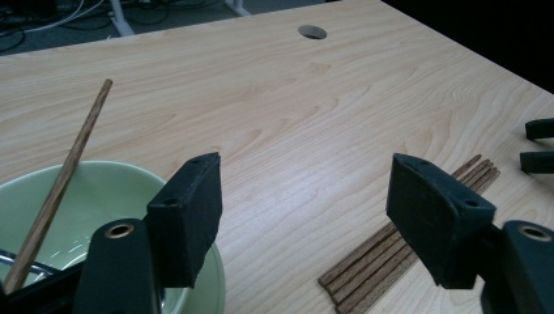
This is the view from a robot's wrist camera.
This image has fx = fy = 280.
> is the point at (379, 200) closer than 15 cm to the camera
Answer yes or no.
no
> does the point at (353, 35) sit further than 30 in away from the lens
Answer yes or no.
no
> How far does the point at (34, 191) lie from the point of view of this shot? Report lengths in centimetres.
15.8 cm
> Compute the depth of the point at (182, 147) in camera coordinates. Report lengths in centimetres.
27.3 cm
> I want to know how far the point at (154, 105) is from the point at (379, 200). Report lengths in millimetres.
250 mm
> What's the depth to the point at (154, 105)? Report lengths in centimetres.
30.5 cm
